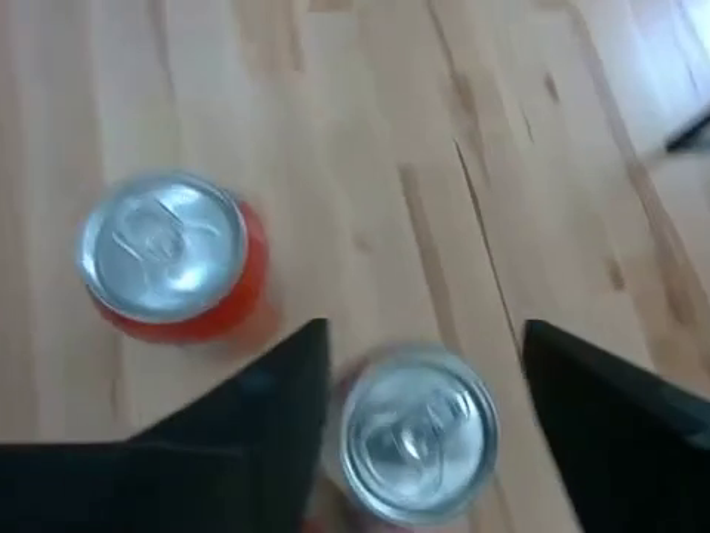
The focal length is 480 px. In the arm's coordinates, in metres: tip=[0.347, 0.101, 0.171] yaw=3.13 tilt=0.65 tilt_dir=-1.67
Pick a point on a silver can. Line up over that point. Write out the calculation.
Silver can: pixel (411, 446)
Where the gripper would land: (412, 363)
Offset right in the image ≈ 0.000 m
Offset up in the image ≈ -0.027 m
Image right, in the arm's axes = (cos(yaw), sin(yaw)) = (cos(3.13), sin(3.13)) = (-1.000, 0.012)
Image up, in the arm's axes = (-sin(yaw), cos(yaw)) = (-0.012, -1.000)
Move = offset right × image right + offset up × image up = 0.000 × (-1.000, 0.012) + (-0.027) × (-0.012, -1.000) = (0.000, 0.027) m
New position = tip + move = (0.347, 0.101) + (0.000, 0.027) = (0.347, 0.128) m
Distance to move = √(0.000² + 0.027²) = 0.027 m
Lined up before the move (within 0.02 m)? 0.027 ≥ 0.02, so no
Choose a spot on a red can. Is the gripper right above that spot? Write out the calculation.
Red can: pixel (170, 243)
Where the gripper would land: (412, 363)
Offset right in the image ≈ -0.083 m
Offset up in the image ≈ 0.039 m
Image right, in the arm's axes = (cos(yaw), sin(yaw)) = (cos(3.13), sin(3.13)) = (-1.000, 0.012)
Image up, in the arm's axes = (-sin(yaw), cos(yaw)) = (-0.012, -1.000)
Move = offset right × image right + offset up × image up = -0.083 × (-1.000, 0.012) + 0.039 × (-0.012, -1.000) = (0.083, -0.040) m
New position = tip + move = (0.347, 0.101) + (0.083, -0.040) = (0.430, 0.061) m
Distance to move = √(0.083² + (-0.040)²) = 0.092 m
Lined up (within 0.02 m)? 0.092 ≥ 0.02, so no
